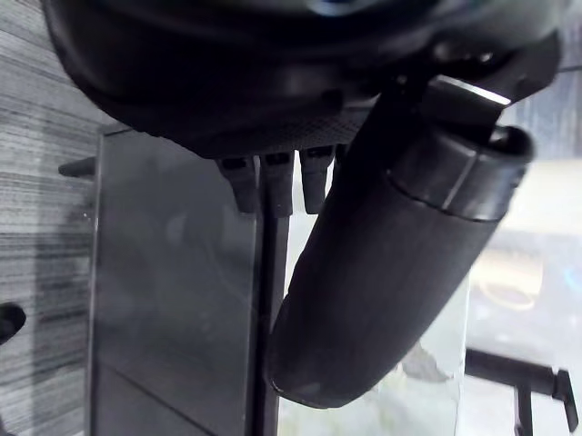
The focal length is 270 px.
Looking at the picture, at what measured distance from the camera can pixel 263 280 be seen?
24.8 cm

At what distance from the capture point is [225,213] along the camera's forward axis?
277 millimetres

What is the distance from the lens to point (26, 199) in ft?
1.959

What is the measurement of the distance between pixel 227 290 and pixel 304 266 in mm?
226

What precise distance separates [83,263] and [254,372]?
27.72 inches

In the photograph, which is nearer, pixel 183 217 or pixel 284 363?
pixel 284 363

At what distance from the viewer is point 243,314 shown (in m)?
0.259

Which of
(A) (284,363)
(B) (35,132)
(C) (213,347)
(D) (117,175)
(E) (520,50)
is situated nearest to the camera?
(E) (520,50)

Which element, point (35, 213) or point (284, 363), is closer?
point (284, 363)

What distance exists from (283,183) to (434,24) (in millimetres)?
109

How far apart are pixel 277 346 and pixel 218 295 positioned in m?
0.220

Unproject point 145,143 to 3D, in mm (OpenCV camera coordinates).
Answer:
(-212, -116, 364)

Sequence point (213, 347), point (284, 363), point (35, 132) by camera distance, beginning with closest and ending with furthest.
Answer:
point (284, 363)
point (213, 347)
point (35, 132)

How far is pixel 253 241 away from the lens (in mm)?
257

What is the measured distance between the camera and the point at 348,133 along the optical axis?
0.226 ft

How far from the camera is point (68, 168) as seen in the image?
639 millimetres

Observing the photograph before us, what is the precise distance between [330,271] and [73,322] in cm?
91.0

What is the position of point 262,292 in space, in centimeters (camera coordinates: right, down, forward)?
(-3.8, 5.7, 24.8)

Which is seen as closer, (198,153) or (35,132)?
(198,153)

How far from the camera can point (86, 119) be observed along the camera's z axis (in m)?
0.681

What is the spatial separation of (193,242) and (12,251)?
58.1cm

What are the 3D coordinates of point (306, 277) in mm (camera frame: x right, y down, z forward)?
(0, 11, 63)

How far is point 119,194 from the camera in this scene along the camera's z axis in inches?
15.23
